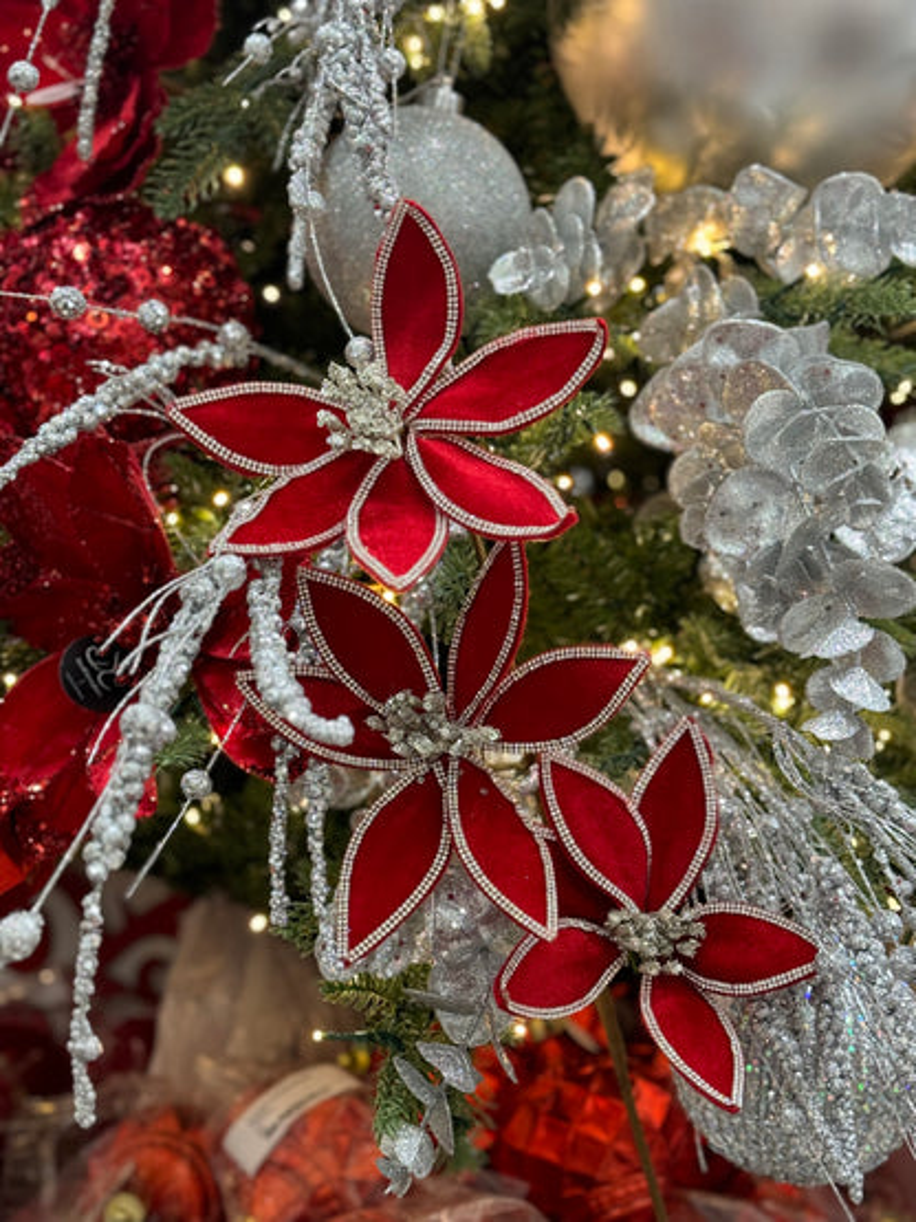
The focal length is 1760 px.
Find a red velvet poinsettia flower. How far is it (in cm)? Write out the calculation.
Location: (399, 426)
Edge pixels: (223, 540), (602, 324)
Size in pixels = sqrt((602 - 223)**2 + (540 - 324)**2) = 436 px
Physical size ~ 20.4 cm
Depth = focal length * physical size / size in pixels = 1760 * 20.4 / 436 = 82.3 cm
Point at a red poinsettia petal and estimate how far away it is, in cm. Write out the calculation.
Location: (415, 298)
Edge pixels: (412, 203), (417, 393)
Size in pixels = sqrt((417 - 412)**2 + (393 - 203)**2) = 190 px
Physical size ~ 9.0 cm
Depth = focal length * physical size / size in pixels = 1760 * 9.0 / 190 = 83.4 cm
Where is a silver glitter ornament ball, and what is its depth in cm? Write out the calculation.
Location: (437, 186)
Edge pixels: (309, 260), (511, 159)
Size in pixels = sqrt((511 - 309)**2 + (260 - 159)**2) = 226 px
Physical size ~ 12.9 cm
Depth = focal length * physical size / size in pixels = 1760 * 12.9 / 226 = 100.5 cm
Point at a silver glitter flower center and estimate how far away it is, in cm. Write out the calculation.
Location: (428, 727)
Edge pixels: (366, 718), (496, 740)
Size in pixels = sqrt((496 - 366)**2 + (740 - 718)**2) = 132 px
Physical size ~ 6.3 cm
Depth = focal length * physical size / size in pixels = 1760 * 6.3 / 132 = 84.0 cm
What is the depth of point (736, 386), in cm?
92.8
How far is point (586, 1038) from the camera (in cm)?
120.1
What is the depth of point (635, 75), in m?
1.041
